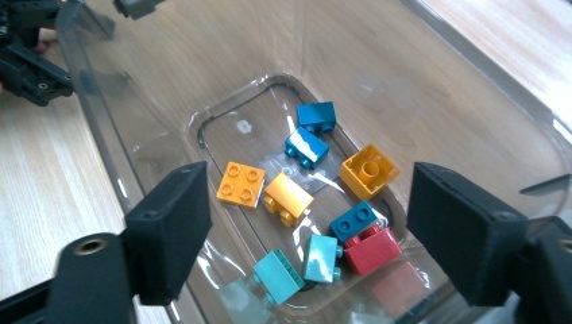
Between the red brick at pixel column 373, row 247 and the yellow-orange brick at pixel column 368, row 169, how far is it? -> roughly 65 millimeters
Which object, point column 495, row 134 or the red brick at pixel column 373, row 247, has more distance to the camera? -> the red brick at pixel column 373, row 247
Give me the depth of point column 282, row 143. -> roughly 260 millimeters
